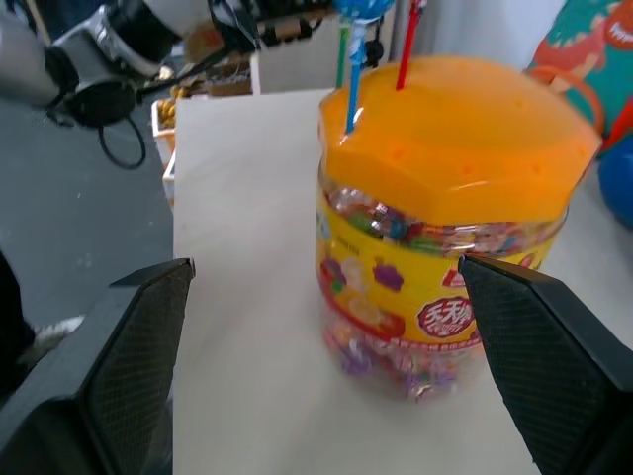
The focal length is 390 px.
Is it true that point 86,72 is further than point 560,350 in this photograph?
Yes

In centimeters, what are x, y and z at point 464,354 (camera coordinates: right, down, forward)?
(9.6, 7.4, 24.0)

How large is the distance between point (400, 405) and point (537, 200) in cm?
18.3

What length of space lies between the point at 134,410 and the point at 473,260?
0.082m

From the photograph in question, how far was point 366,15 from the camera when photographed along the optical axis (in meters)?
0.152

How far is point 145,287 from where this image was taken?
0.075 metres

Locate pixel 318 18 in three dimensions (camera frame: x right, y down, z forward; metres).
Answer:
(0.007, -0.158, 0.281)

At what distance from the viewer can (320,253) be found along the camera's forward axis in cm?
25.7

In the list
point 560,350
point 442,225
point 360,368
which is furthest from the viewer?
point 360,368

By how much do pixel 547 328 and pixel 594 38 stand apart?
740mm

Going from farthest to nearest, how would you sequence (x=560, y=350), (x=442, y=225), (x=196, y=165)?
(x=196, y=165) > (x=442, y=225) > (x=560, y=350)

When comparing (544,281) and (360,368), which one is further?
(360,368)

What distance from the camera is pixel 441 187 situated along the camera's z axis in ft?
0.535

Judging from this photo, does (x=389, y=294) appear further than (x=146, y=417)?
Yes

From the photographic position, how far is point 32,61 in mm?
289

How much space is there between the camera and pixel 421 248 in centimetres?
18.9

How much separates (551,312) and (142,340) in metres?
0.073

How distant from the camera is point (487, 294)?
90mm

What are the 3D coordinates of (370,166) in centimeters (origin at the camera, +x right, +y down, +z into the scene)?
(2.8, -3.2, 18.2)

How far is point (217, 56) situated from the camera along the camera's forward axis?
32.2 centimetres

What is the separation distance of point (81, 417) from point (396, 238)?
0.159m

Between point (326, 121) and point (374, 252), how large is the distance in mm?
74

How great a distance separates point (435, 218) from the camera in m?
0.171
